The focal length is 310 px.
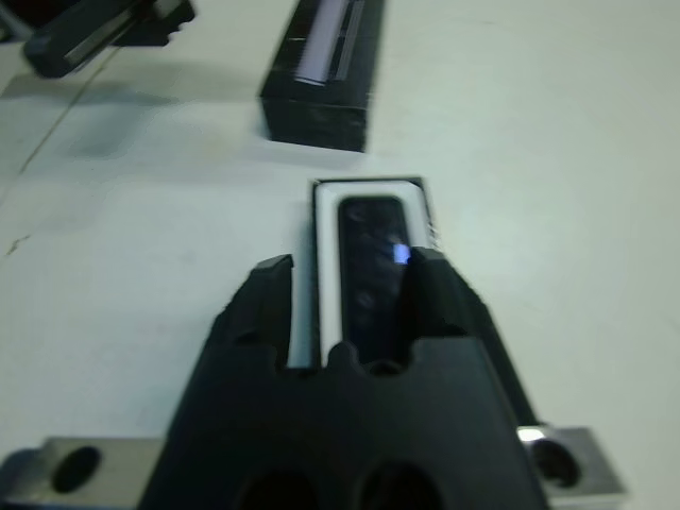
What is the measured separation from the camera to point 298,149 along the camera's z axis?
0.560ft

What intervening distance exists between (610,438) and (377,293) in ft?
0.333

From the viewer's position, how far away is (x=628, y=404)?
119 millimetres

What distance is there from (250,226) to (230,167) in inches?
1.57

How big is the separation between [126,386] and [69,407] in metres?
0.022

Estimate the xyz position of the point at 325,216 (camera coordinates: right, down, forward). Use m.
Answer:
(-0.010, -0.023, 0.125)

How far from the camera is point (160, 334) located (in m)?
0.128

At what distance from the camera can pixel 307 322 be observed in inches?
5.16

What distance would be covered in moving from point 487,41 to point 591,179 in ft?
0.406

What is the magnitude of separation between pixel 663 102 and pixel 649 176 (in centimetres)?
7.3

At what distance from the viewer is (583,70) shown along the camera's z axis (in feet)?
0.666

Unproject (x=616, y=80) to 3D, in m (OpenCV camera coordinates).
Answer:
(0.173, -0.126, 0.200)

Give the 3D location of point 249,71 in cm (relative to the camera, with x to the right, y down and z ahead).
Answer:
(-6.4, -12.6, 19.8)

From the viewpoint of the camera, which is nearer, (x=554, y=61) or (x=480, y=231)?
(x=480, y=231)

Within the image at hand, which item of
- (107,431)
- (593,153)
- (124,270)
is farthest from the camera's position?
(593,153)

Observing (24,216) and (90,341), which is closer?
(90,341)

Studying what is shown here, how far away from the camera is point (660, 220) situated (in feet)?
0.507

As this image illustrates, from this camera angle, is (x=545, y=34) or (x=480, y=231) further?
(x=545, y=34)

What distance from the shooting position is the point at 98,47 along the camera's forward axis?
0.406ft

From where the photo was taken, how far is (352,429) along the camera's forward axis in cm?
4.7

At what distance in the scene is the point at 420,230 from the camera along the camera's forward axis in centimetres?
12.4

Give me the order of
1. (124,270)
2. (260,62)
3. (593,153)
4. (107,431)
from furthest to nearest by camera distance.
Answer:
1. (260,62)
2. (593,153)
3. (124,270)
4. (107,431)

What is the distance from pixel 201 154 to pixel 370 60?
4.00 inches
